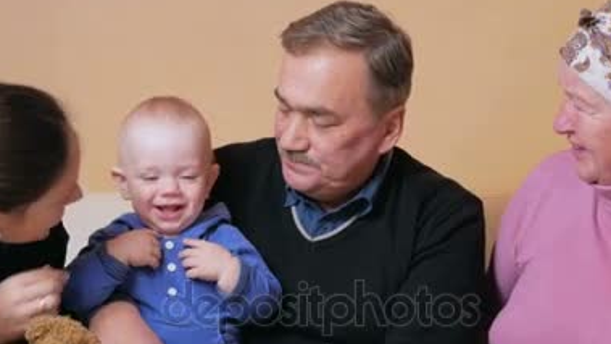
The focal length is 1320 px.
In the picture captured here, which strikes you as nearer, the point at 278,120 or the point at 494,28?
the point at 278,120

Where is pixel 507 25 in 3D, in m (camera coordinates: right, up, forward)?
(0.43, 0.31, 2.80)

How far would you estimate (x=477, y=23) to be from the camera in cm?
280

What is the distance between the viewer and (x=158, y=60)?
9.30 ft

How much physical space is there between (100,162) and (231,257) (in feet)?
2.79

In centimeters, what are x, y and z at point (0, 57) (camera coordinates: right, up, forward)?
(-65, 25, 284)

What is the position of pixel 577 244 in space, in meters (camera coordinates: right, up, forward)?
(0.42, -0.11, 2.03)

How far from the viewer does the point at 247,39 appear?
111 inches

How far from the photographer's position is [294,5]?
2804 mm

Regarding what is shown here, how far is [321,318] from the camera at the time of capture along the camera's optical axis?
213cm

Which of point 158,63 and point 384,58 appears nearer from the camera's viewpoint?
point 384,58

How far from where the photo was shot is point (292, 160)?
211 centimetres

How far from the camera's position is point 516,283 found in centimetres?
213

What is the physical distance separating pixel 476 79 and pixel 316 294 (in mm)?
862

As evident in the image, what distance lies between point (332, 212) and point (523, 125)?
2.61ft

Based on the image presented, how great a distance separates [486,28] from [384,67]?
29.5 inches

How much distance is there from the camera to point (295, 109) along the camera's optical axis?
209cm

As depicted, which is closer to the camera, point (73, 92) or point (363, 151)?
point (363, 151)

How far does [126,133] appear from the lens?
2.11 meters

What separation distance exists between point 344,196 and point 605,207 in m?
0.42

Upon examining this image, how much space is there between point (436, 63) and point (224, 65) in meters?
0.45
